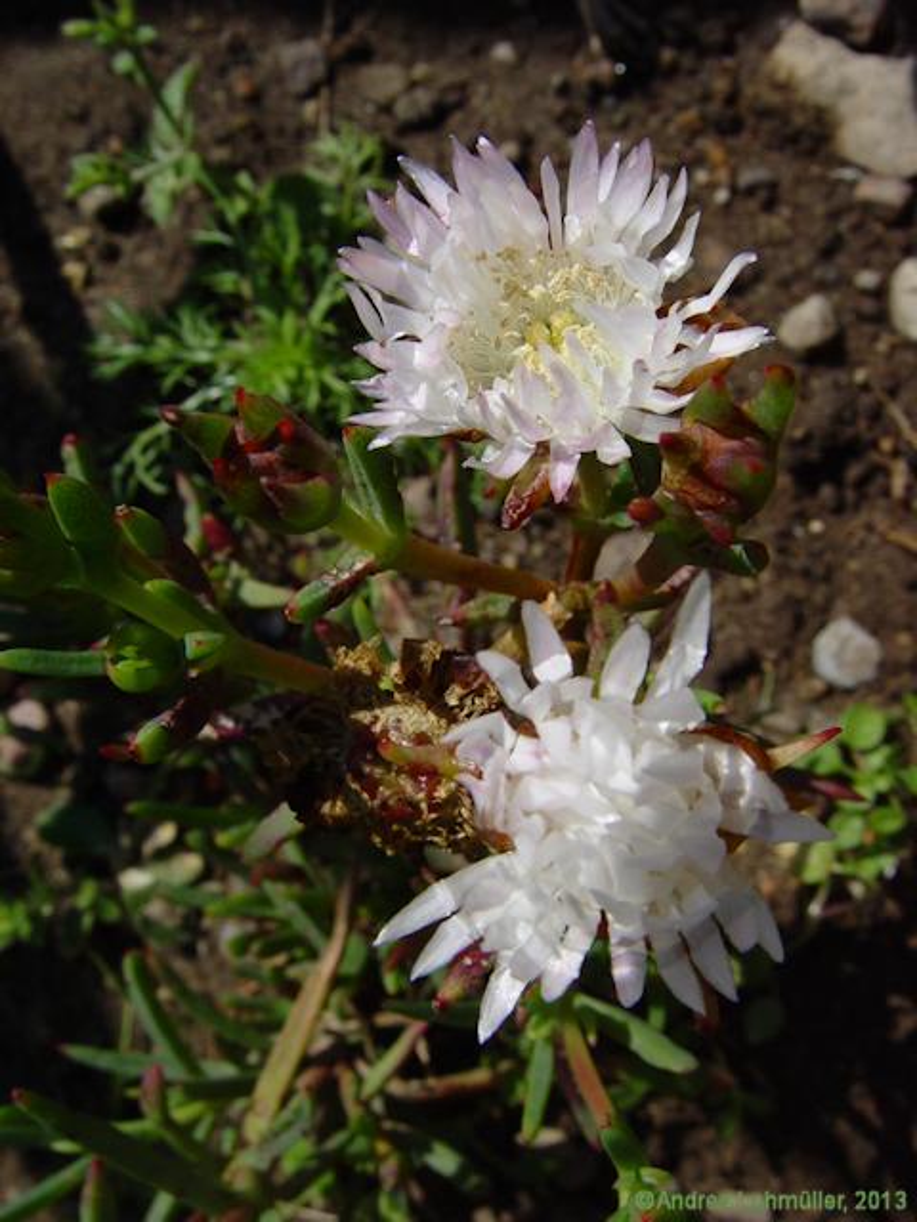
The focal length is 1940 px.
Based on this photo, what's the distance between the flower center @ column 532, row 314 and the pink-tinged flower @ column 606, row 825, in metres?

0.034 metres.

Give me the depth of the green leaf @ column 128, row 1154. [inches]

5.1 inches.

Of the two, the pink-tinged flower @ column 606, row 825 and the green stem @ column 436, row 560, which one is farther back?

The green stem.

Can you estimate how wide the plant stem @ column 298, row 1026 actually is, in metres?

0.002 metres.

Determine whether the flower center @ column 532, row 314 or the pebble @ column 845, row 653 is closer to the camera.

The flower center.

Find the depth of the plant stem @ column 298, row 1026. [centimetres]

14.2 centimetres.

